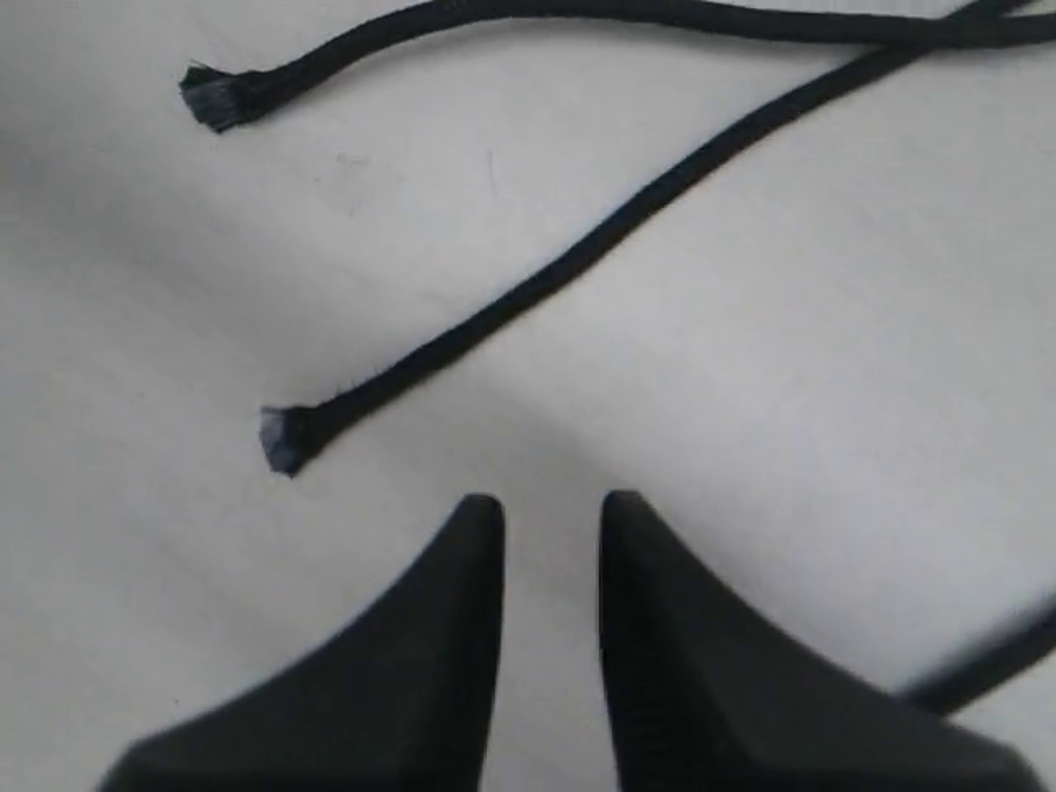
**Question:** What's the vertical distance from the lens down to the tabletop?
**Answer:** The camera is at 20.1 cm.

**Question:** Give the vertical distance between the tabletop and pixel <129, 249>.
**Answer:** Its height is 0.0 cm.

